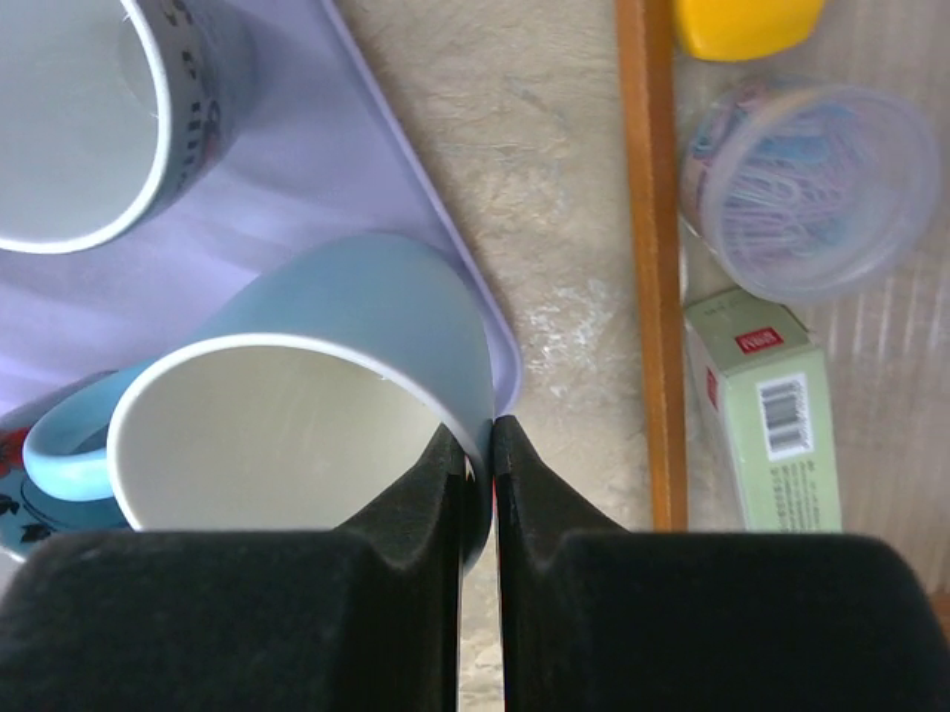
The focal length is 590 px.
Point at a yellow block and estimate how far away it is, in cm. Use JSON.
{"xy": [720, 30], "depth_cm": 16.7}
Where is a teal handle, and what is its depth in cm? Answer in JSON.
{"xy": [67, 475], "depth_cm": 13.4}
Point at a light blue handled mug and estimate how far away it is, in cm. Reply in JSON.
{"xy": [315, 389], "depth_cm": 18.5}
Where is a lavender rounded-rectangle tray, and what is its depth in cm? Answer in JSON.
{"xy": [321, 166], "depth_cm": 20.2}
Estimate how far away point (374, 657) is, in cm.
3.9
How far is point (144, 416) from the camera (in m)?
0.12
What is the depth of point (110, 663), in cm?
3.0
